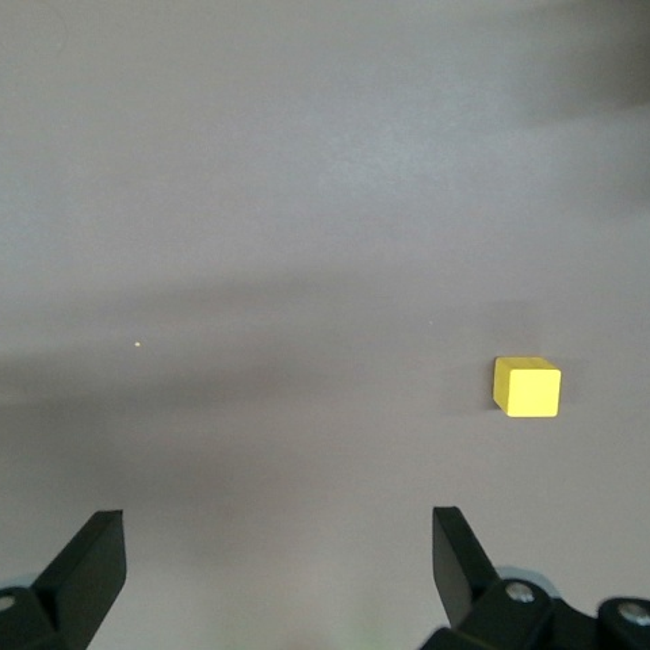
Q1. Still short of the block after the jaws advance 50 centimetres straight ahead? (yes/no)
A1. No.

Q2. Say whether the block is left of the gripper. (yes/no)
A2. No.

